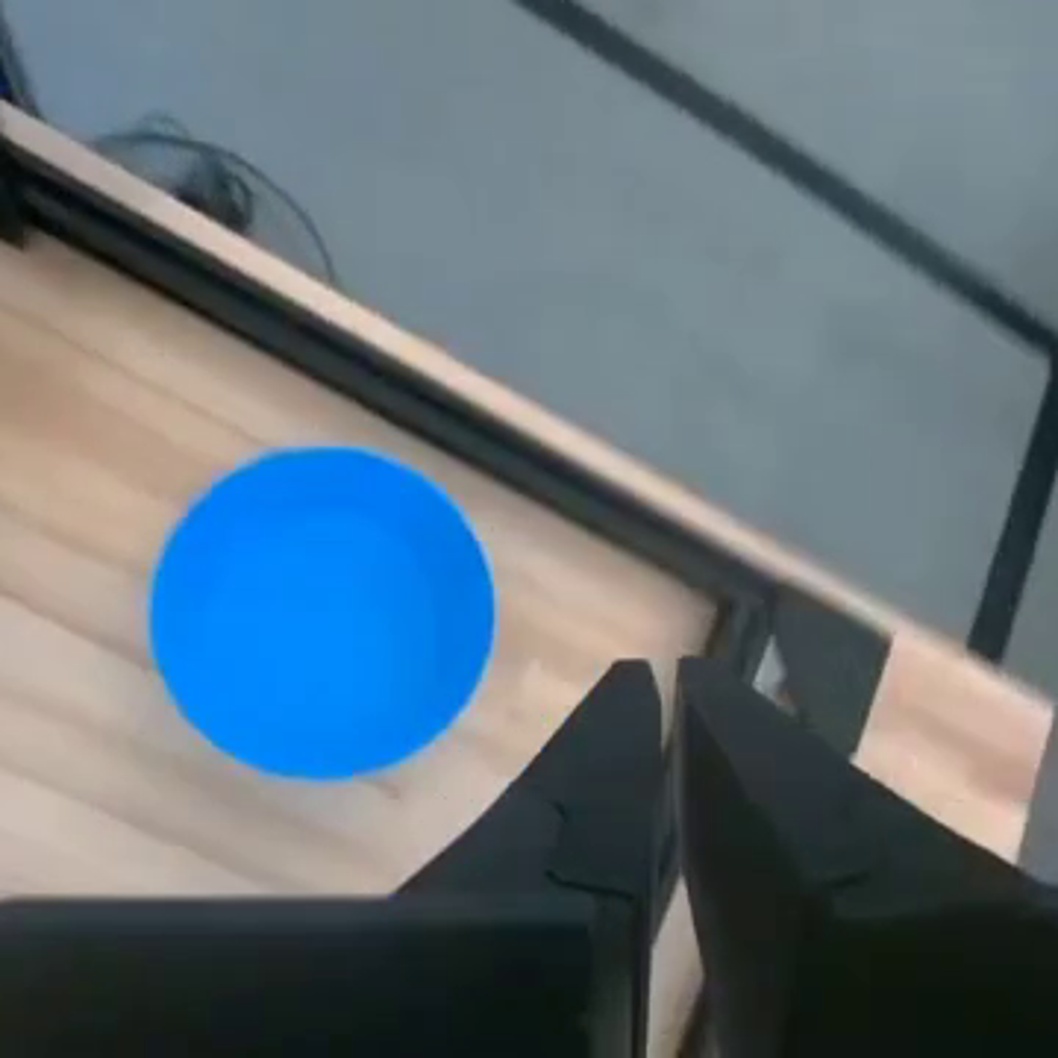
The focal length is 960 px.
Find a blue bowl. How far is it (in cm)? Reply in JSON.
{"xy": [324, 598], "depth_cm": 37.3}
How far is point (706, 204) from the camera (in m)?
1.46
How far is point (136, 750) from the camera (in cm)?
34.5
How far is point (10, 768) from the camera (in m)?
0.33
